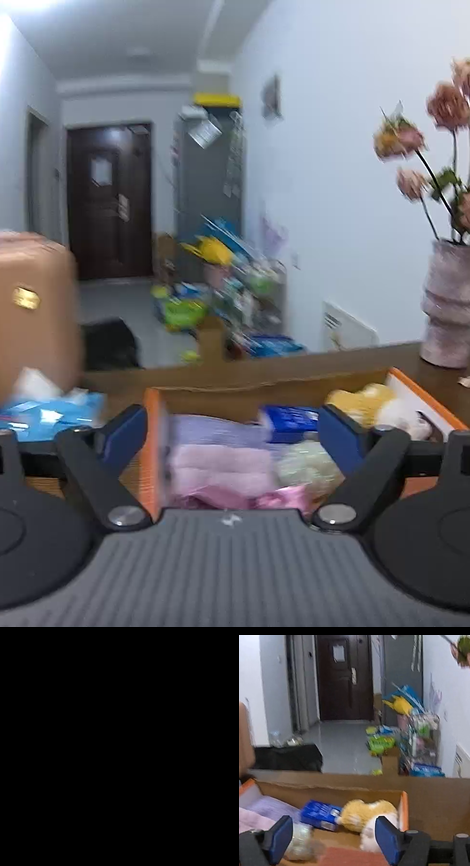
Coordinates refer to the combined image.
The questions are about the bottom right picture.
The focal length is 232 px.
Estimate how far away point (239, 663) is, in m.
2.564
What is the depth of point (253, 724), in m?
2.857
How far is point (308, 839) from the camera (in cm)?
35.5
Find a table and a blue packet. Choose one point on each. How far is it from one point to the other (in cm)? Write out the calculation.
Table: at (458, 812), depth ≈ 44.4 cm
Blue packet: at (320, 815), depth ≈ 42.6 cm
Gap across the image ≈ 29.6 cm
Depth gap = 44.4 - 42.6 = 1.8 cm
Straight-line distance = √(gap across the image² + depth gap²) = √(29.6² + 1.8²) = 29.7 cm
